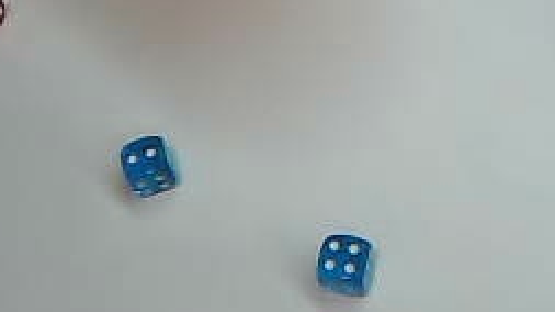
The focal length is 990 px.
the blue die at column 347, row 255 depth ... 0.24 m
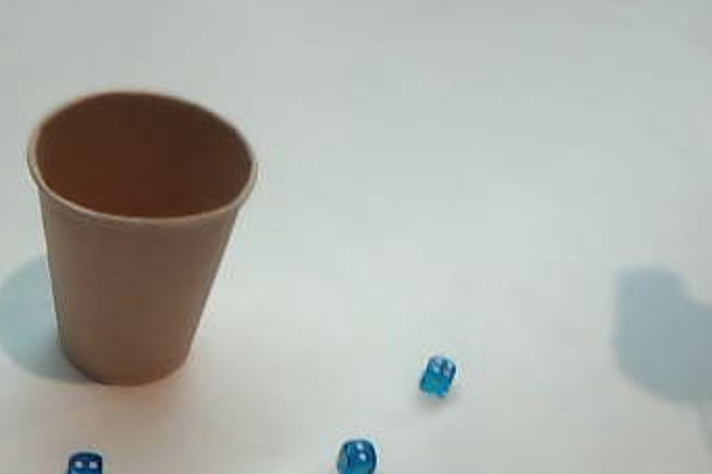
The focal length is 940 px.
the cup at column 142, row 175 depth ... 0.36 m
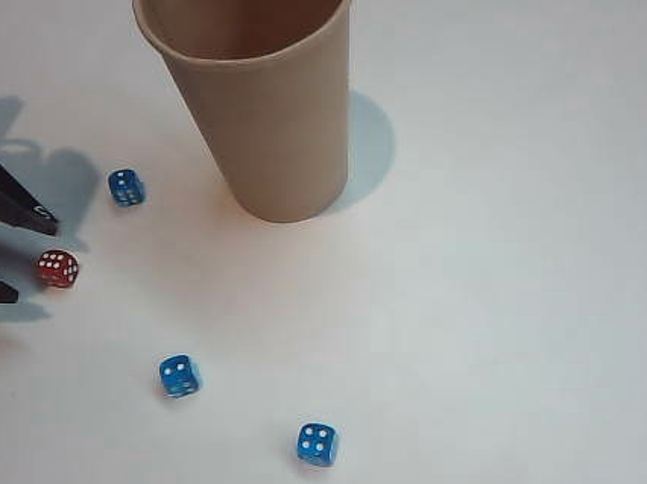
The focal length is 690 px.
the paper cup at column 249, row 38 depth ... 0.27 m
